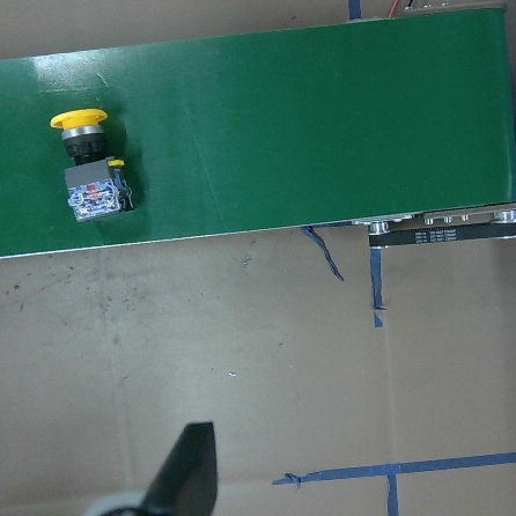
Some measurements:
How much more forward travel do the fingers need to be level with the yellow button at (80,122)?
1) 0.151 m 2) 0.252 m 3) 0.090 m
2) 0.252 m
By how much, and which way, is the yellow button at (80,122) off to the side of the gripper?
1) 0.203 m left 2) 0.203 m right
1) 0.203 m left
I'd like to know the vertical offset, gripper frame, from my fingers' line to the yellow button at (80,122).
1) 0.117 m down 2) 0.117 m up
2) 0.117 m up
